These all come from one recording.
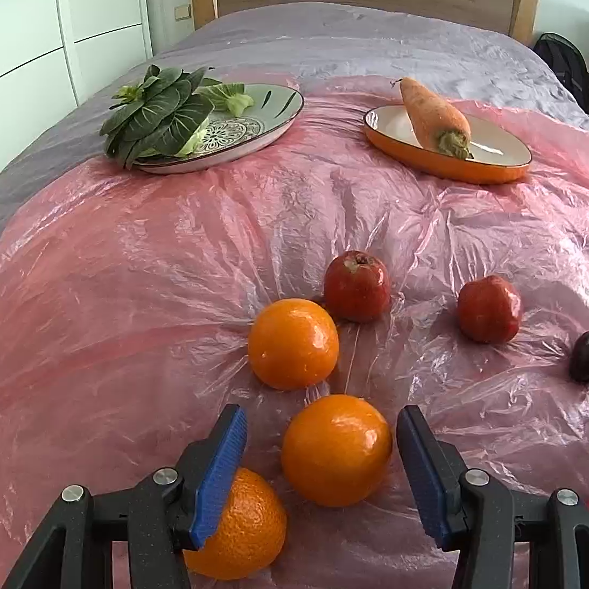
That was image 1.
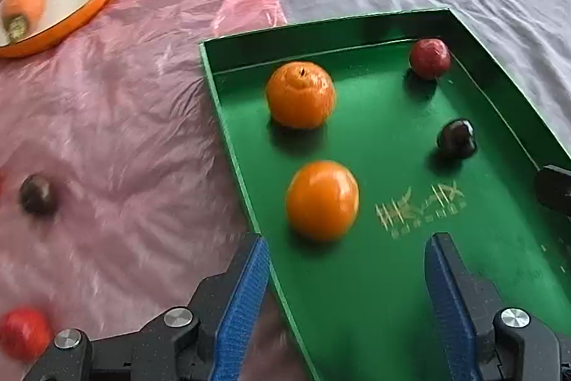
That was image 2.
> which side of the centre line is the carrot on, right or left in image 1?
right
